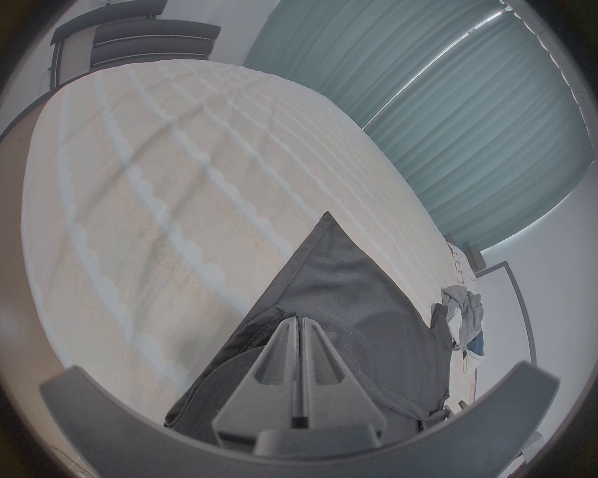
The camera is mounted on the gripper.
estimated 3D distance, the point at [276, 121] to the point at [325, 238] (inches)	11
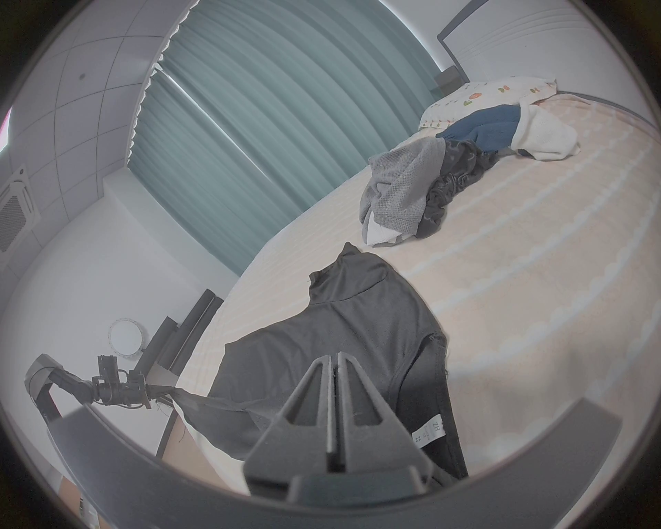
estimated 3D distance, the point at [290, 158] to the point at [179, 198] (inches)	64
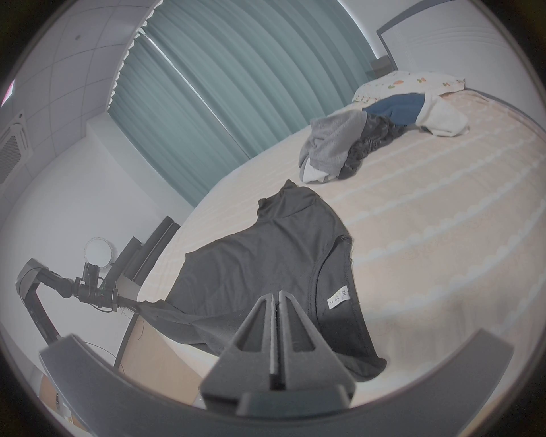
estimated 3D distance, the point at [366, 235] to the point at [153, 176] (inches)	117
